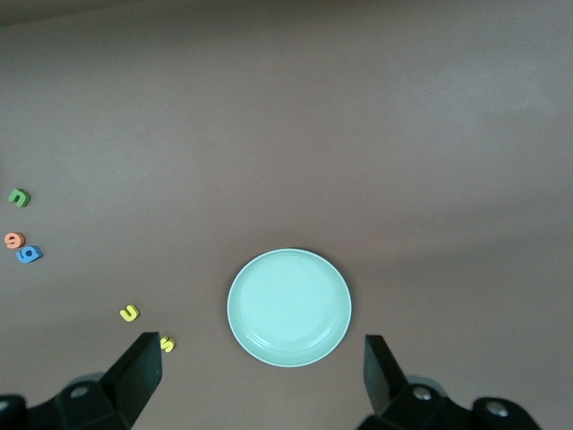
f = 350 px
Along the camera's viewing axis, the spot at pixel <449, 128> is 0.537 m out.
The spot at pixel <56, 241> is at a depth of 0.564 m.
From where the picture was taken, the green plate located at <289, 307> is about 0.572 m away.
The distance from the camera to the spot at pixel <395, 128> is 0.537 m.
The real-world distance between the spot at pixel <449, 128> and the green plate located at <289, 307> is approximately 0.382 m.
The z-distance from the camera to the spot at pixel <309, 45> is 0.523 m.
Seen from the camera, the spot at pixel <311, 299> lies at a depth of 0.570 m.
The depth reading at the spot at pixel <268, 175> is 0.548 m.
